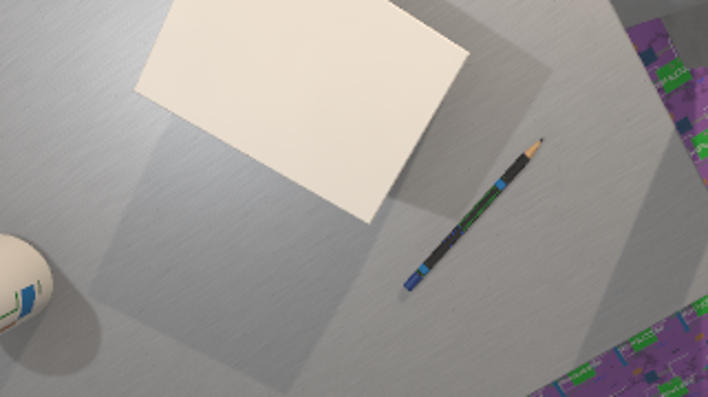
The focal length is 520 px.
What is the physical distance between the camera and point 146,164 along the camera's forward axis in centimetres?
39.8

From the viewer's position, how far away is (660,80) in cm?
101.5

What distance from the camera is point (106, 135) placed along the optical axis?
398 mm

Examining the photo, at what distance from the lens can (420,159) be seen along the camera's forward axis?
366mm

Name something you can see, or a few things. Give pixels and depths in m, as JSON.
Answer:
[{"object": "pencil", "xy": [470, 217], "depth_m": 0.361}, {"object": "box", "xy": [296, 62], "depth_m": 0.283}]

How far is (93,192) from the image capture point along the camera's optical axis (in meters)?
0.409

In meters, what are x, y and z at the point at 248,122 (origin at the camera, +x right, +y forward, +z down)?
(-0.052, 0.293, -0.039)

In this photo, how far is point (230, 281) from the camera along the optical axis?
1.336 feet

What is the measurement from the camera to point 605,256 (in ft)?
1.173

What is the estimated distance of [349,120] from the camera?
284 millimetres
